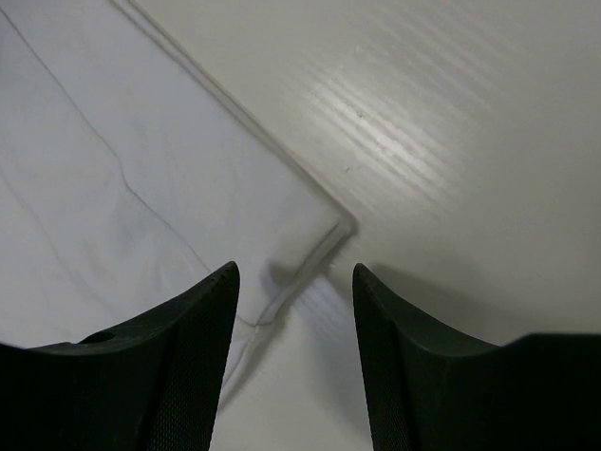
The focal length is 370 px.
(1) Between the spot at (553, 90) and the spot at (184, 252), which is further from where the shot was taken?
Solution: spot at (184, 252)
